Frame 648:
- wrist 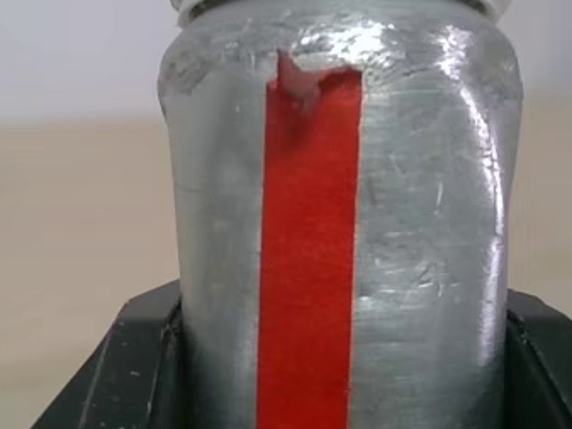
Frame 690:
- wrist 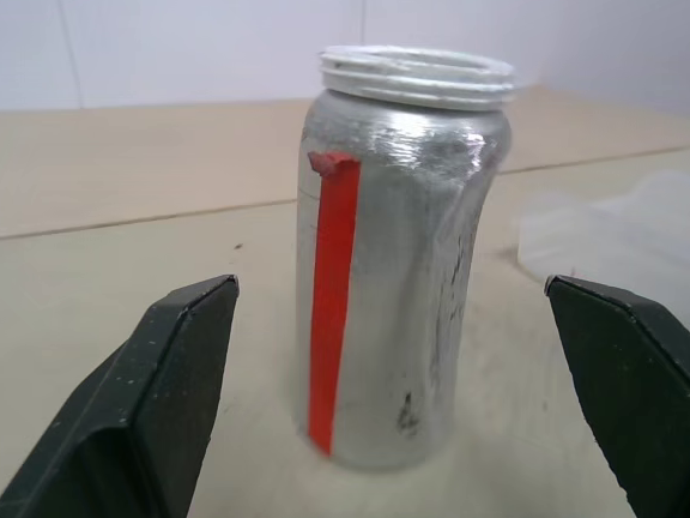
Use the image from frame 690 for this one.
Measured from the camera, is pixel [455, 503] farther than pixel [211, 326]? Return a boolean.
True

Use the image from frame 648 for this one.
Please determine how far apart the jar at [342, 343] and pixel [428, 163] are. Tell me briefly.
About 2.0 cm, straight-line.

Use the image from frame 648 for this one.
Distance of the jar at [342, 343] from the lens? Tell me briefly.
Close to 6.6 cm.

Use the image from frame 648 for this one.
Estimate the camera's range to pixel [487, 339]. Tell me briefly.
7.1 cm from the camera.

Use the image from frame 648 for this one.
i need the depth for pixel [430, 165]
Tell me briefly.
Roughly 6.8 cm.

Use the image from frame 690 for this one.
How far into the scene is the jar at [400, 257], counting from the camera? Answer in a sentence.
It's roughly 11.2 cm from the lens.

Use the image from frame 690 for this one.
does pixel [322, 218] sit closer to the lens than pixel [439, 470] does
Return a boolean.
True

